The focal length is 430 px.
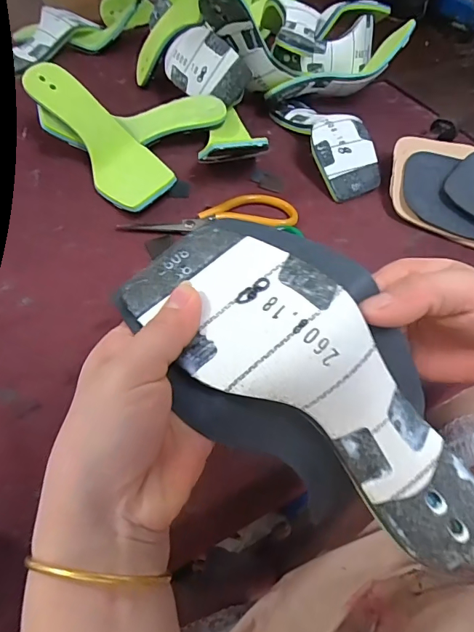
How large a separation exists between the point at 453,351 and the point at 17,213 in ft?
1.464

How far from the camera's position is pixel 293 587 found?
1.205ft

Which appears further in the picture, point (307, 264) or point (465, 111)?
point (465, 111)

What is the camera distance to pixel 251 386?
0.196 meters

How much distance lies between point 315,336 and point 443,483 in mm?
104

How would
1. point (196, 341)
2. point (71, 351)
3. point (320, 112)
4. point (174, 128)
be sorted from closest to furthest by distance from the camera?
point (196, 341)
point (71, 351)
point (174, 128)
point (320, 112)

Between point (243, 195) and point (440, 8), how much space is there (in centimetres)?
62.6

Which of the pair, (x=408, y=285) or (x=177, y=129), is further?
(x=177, y=129)

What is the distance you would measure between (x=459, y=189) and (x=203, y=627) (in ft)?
1.743

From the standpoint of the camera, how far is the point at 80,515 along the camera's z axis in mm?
168

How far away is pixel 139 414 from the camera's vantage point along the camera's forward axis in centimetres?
17.3

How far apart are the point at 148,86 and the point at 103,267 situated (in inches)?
13.86

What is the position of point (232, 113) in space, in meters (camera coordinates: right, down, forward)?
(-0.006, -0.271, 0.574)

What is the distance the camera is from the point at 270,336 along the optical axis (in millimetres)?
201

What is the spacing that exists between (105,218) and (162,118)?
0.161 m

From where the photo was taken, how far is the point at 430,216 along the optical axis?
0.487 metres

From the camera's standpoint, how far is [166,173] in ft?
1.600

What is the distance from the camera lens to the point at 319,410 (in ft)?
0.675

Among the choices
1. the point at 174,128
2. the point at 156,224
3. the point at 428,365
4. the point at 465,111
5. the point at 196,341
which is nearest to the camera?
the point at 196,341

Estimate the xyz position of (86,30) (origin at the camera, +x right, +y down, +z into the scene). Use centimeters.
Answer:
(-24.7, -46.6, 70.1)

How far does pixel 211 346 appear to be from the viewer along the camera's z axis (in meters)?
0.206

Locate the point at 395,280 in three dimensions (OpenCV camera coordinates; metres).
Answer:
(0.083, -0.018, 0.224)

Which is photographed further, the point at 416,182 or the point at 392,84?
the point at 392,84
